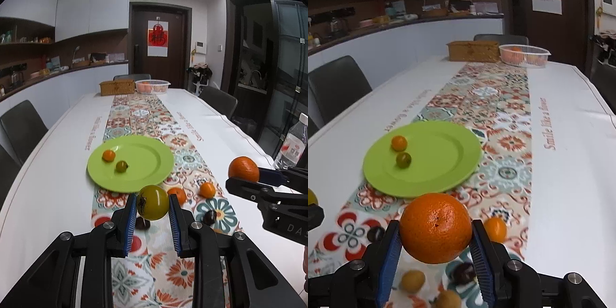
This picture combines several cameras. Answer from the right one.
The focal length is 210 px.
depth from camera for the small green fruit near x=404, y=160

Maybe 0.355 m.

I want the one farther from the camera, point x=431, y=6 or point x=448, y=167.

Point x=431, y=6 is deeper.

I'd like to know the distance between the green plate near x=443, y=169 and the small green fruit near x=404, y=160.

Around 0.070 m, point to point.

